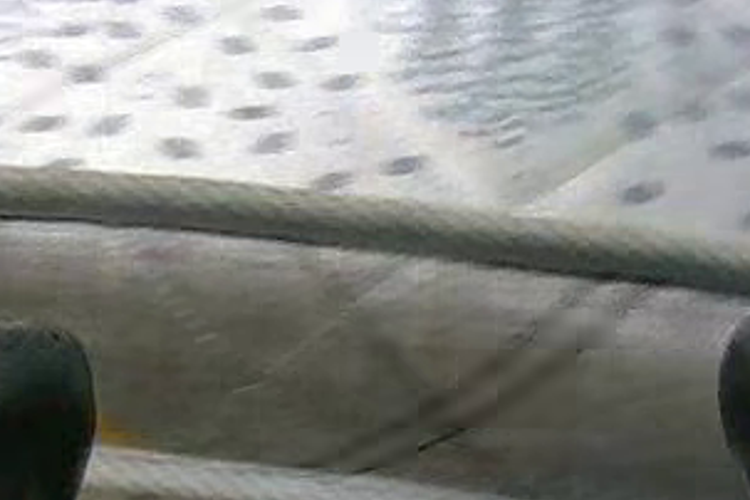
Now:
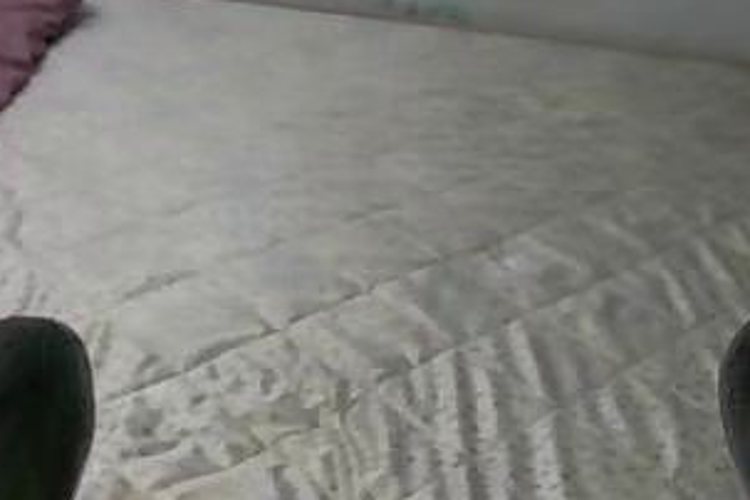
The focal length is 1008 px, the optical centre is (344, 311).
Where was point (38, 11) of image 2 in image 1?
out of view
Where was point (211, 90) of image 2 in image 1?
out of view
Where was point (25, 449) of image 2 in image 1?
on the gripper
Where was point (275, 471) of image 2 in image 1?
out of view
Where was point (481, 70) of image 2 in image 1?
out of view
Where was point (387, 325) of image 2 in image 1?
out of view
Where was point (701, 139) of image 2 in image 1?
out of view
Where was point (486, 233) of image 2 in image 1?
out of view
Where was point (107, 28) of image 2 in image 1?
out of view
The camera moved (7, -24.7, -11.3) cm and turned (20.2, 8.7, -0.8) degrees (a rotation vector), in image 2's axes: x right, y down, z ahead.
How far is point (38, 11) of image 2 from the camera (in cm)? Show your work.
Same point in image 1: out of view, so can't triangulate
Estimated depth ≈ 114.7 cm
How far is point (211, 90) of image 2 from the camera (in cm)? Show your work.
Same point in image 1: out of view, so can't triangulate
Estimated depth ≈ 111.0 cm
